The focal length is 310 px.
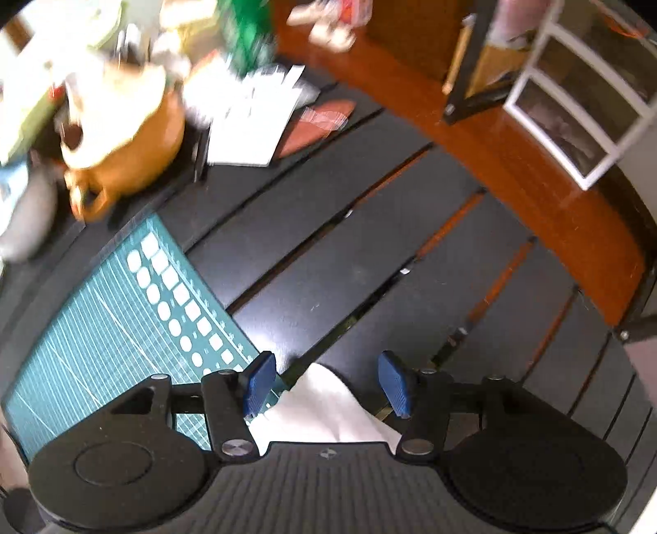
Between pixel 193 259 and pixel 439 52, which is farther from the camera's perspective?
pixel 439 52

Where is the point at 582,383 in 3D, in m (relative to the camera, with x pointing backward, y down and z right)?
(-0.170, 0.076, 0.199)

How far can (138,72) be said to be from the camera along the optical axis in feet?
0.535

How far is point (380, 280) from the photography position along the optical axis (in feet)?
0.655

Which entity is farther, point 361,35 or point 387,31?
point 361,35

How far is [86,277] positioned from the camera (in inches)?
8.03

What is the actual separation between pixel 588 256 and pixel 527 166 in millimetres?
360

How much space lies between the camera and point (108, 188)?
0.186 metres

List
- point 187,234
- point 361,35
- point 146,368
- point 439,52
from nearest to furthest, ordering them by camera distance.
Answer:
point 146,368
point 187,234
point 439,52
point 361,35

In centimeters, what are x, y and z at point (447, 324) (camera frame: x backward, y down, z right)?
(-19.0, 2.5, 7.7)

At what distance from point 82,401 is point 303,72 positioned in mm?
369

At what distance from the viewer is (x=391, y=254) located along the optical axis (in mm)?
205

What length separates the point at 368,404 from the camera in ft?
0.580

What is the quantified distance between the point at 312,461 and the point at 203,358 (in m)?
0.156

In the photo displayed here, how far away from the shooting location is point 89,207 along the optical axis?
190 mm

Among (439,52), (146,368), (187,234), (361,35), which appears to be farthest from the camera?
(361,35)

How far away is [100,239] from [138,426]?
0.239 m

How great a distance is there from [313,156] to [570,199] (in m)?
1.010

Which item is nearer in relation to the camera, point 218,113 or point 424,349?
point 424,349

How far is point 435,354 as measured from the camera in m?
0.185

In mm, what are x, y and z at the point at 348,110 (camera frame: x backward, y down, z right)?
(-240, -157, 16)

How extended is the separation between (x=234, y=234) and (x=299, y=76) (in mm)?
180

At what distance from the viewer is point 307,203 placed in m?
0.217
